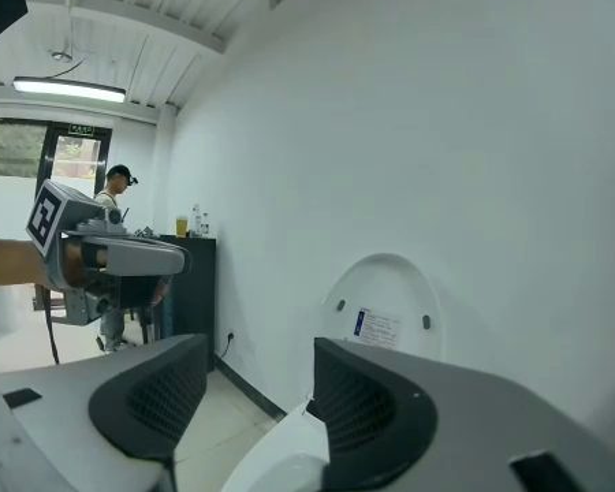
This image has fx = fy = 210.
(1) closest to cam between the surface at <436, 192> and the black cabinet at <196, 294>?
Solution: the surface at <436, 192>
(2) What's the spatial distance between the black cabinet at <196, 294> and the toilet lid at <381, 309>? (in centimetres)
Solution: 118.0 centimeters
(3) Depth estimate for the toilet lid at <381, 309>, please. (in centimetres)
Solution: 62.6 centimeters
